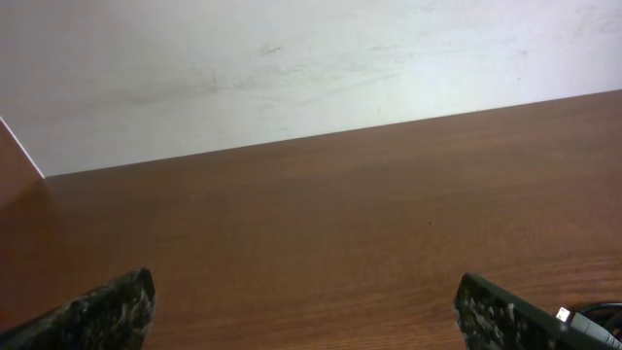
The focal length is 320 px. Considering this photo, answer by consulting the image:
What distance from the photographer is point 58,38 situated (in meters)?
0.530

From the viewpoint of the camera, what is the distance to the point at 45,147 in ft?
2.059

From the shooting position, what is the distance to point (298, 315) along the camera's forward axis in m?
0.286

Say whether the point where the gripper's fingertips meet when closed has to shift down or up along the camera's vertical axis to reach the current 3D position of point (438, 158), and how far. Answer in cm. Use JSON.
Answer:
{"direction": "up", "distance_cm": 6.0}

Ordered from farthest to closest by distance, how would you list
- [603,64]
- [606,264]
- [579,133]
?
[603,64], [579,133], [606,264]

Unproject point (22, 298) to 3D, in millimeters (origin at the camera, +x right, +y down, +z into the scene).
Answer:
(-328, 140, 355)

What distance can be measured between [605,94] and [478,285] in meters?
0.749

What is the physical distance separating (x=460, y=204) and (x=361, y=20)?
1.136ft

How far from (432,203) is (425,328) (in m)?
0.175

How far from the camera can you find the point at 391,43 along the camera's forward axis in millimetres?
552

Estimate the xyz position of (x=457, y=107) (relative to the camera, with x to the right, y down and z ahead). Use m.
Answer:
(0.285, -0.134, 0.615)

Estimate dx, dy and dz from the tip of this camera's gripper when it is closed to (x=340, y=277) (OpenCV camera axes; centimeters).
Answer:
(3.0, 6.8, 22.1)

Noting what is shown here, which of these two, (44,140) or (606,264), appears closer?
(606,264)

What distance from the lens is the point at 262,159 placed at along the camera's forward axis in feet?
1.889

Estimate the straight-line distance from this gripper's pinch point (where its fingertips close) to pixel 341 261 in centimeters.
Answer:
24.9

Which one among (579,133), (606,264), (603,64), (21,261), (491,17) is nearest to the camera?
(606,264)

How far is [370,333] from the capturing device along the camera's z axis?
0.261 metres

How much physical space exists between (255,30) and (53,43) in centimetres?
34.4

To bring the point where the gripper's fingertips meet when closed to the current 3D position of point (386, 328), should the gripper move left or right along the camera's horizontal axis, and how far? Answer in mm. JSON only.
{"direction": "right", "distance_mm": 63}

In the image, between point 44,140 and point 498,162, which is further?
point 44,140

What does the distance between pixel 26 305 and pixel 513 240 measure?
530mm

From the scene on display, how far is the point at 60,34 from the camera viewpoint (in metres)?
0.527

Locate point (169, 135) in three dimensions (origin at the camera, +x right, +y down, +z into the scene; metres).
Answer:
(-0.283, -0.080, 0.625)

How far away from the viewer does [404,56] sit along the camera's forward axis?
564 mm

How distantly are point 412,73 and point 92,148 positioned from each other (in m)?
0.645

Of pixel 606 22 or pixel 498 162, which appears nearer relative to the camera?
pixel 498 162

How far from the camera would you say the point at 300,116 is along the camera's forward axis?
0.614 metres
